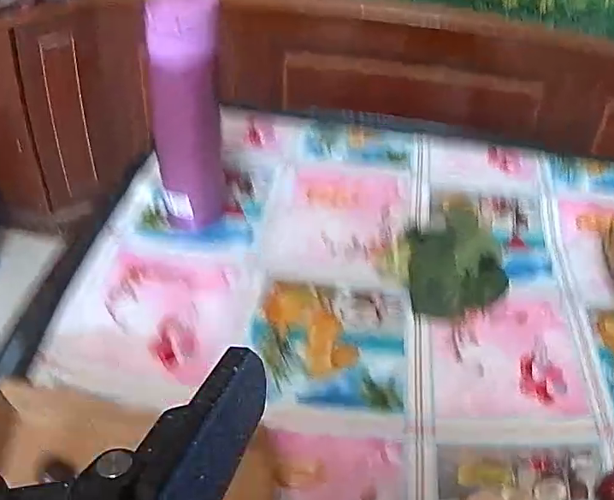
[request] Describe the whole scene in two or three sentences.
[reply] A table is covered with a cloth printed with pink, blue and orange squares, and a tall purple bottle and a green, broccoli-like object stand on it. A dark gripper finger reaches in at the lower left, over a tan, cardboard-like surface. Reddish-brown wood panelling runs behind the table, and the picture is slightly blurred.
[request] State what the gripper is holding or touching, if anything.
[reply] The visible part of the gripper doesn't appear to be holding anything.
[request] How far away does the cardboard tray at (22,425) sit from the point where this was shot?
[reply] ~33.6 cm
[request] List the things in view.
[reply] A purple bottle, a green broccoli-like object, a patterned tablecloth, a tan cardboard-like tray or box, a dark gripper finger and brown wood panelling are in view.
